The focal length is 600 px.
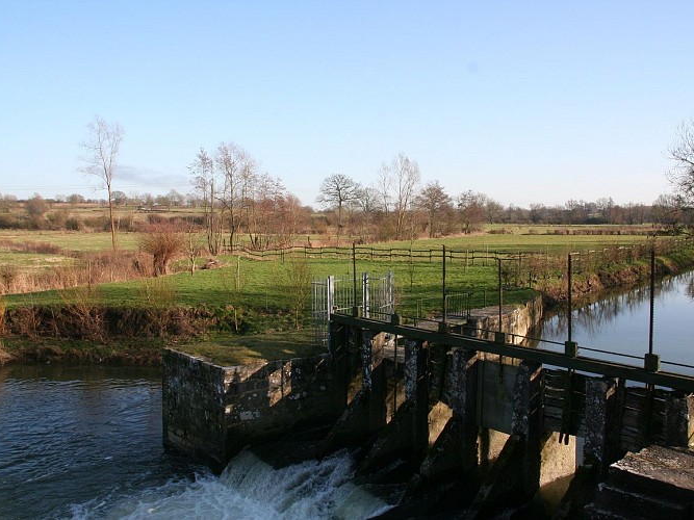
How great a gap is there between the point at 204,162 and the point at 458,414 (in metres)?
43.5

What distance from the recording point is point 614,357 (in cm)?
2045

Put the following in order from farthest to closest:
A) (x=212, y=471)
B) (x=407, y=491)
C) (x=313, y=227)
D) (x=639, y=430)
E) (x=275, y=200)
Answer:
1. (x=313, y=227)
2. (x=275, y=200)
3. (x=212, y=471)
4. (x=407, y=491)
5. (x=639, y=430)

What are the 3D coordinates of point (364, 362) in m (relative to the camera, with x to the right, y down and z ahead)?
(0.38, 2.22, 12.96)

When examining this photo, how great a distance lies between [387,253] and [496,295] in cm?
1980

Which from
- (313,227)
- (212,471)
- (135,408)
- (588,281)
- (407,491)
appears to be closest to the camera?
(407,491)

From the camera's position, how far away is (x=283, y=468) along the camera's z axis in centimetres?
1159

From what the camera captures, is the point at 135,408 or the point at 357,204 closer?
the point at 135,408

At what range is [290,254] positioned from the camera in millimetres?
43099

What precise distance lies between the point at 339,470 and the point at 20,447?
25.3 ft

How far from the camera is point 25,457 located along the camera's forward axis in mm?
13273

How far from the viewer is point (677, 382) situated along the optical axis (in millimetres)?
8117

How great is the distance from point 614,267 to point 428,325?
1028 inches

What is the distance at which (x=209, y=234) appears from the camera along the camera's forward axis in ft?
167

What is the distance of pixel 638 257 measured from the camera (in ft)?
141

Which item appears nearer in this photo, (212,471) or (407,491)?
(407,491)

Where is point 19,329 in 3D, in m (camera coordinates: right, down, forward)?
(-12.96, 2.74, 23.75)

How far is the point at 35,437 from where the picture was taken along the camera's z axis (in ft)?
47.4

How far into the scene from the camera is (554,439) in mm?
10188

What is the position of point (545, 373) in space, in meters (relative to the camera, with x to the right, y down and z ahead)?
(3.33, 1.91, 9.99)

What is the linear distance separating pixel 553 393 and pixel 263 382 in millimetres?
5771

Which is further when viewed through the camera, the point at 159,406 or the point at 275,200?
the point at 275,200

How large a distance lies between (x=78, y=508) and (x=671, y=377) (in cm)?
1028
